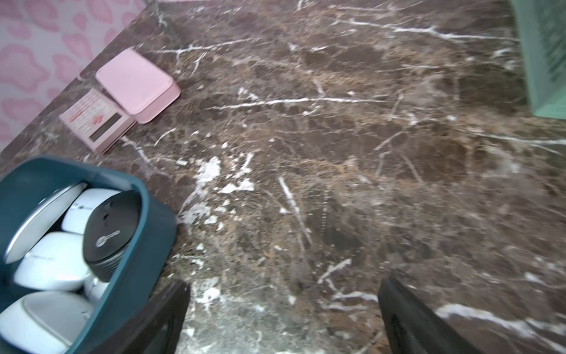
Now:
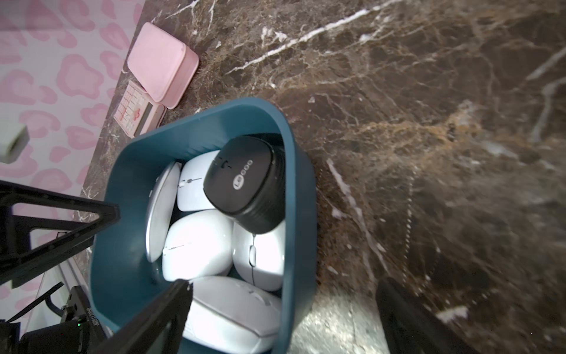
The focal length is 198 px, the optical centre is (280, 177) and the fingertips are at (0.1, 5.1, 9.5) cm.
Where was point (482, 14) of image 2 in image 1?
[360, 117]
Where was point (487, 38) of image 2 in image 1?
[361, 128]
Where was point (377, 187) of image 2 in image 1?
[308, 195]
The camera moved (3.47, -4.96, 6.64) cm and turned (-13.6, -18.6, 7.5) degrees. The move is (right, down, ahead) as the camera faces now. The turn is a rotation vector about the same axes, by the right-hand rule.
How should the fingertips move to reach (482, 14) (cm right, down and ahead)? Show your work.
Match in image 1: (360, 117)
Lens distortion: small, but non-square pixels can throw off triangulation
Depth ≈ 13.0 cm
Right of the camera ≈ 13.3 cm
Down from the camera ≈ -10.0 cm
From the fingertips = (right, down, depth) - fingertips = (13.3, -10.0, 13.0) - (0.1, 5.1, 9.5) = (13.2, -15.1, 3.5) cm
Between the fingers? no
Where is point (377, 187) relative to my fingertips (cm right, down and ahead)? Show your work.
Match in image 1: (308, 195)
Lens distortion: small
With the camera's turn undone = (308, 195) rotated by (13.6, 18.6, -7.5) degrees = (379, 138)
Parallax in y = 138 - 187 = -49 px
Pixels from centre = 138 - 177 = -39 px
Depth = (focal length × move down - pixels from centre × move ahead) / parallax = (198 × (-4.96) - (-39) × 6.64) / (-49) = (-982.08 - (-258.96)) / (-49) = -723.12 / (-49) = 14.8 cm
Right of the camera = (x - centre x) × depth / focal length = (377 - 280) × 14.8 / 198 = 7.3 cm
Down from the camera = (y - centre y) × depth / focal length = (187 - 177) × 14.8 / 198 = 0.7 cm
From the fingertips = (right, down, depth) - fingertips = (7.3, 0.7, 14.8) - (0.1, 5.1, 9.5) = (7.2, -4.4, 5.3) cm
Between the fingers? no
